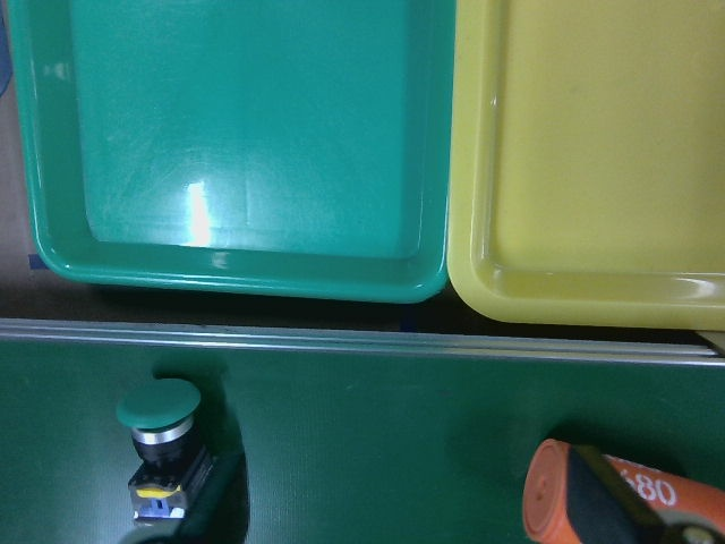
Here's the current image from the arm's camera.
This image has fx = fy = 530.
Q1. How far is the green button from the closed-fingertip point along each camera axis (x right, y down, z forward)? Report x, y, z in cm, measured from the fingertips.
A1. (-11.3, 0.7, 10.1)

